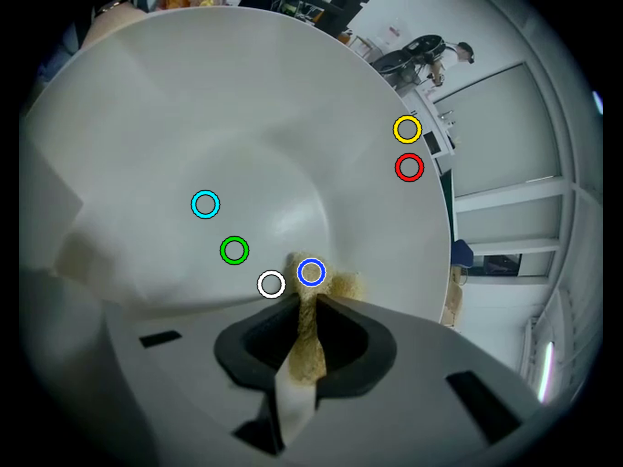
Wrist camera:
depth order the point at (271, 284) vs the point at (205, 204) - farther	the point at (271, 284)
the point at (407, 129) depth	9.1 cm
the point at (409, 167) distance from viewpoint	10.0 cm
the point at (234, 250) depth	8.9 cm
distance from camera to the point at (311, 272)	11.2 cm
